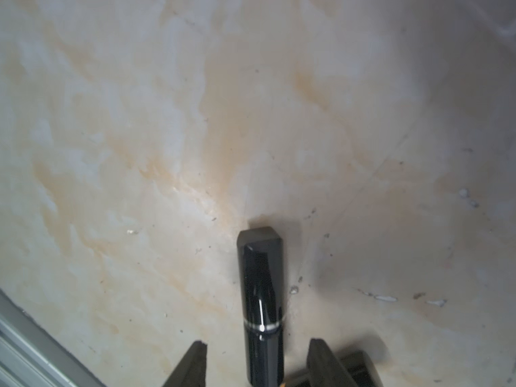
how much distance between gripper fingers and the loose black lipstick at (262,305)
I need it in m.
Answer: 0.015 m
